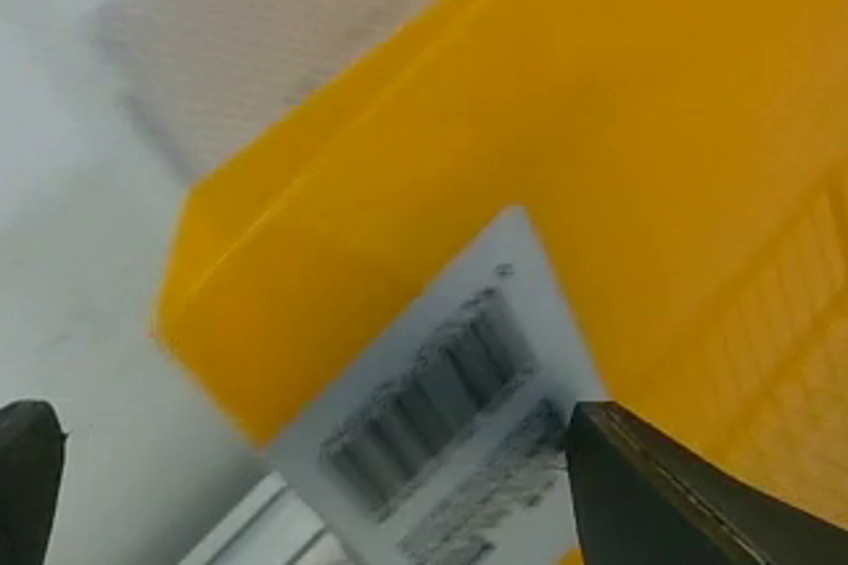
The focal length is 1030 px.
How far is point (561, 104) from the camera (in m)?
0.121
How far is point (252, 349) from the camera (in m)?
0.110
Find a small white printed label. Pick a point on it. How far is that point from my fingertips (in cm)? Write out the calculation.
Where the fingertips would meet: at (308, 409), depth ≈ 14.9 cm
Small white printed label: at (429, 460), depth ≈ 13.4 cm
Ahead = object depth − fingertip depth = 13.4 − 14.9 = -1.5 cm
Right of the fingertips ≈ 1.6 cm
Down from the fingertips ≈ 0.5 cm
Total distance = √(ahead² + right² + down²) = √((-1.5)² + 1.6² + 0.5²) = 2.2 cm
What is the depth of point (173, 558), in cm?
49.3
